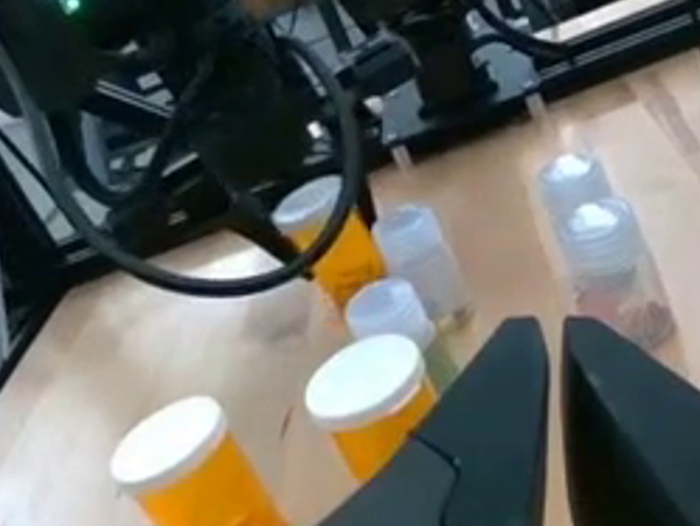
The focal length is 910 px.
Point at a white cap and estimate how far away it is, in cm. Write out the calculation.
Location: (167, 445)
Endpoints: (113, 478), (224, 412)
Size in pixels = √((224 - 113)² + (478 - 412)²) = 129 px
True size ≈ 4.5 cm
Distance from the camera = focal length · true size / size in pixels = 910 · 4.5 / 129 = 31.7 cm
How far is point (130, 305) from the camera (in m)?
0.652
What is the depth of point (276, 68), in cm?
42.5
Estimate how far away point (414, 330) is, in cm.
38.5
